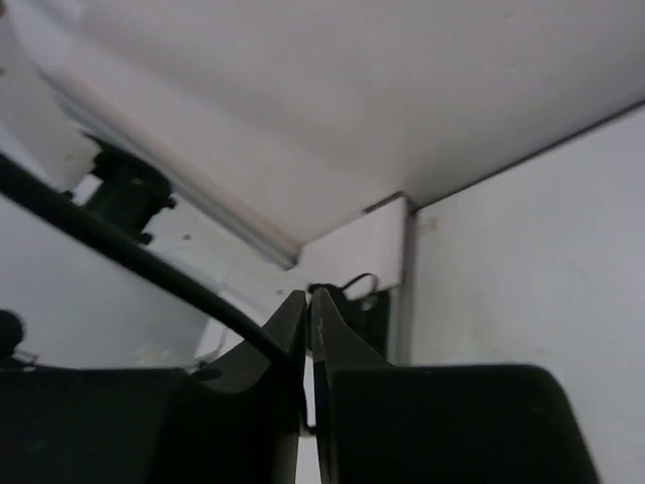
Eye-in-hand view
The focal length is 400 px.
The extra depth of the point at (144,306) over the point at (496,272) is 84.8 centimeters.
The extra depth of the point at (188,171) over the point at (382,119) is 12.0 centimeters.
The extra depth of the point at (256,188) over the point at (526,310) is 34.9 centimeters.
As the crow flies, the point at (188,171) to the point at (496,272) is 56.6 centimeters.
The point at (332,247) lies at roughly 80.4 centimeters from the camera.
The 3D distance between the point at (256,188) and the point at (382,119) comes to 28.5 centimeters.
The actual distance between the point at (144,306) and the point at (526,310) is close to 123.5 centimeters.
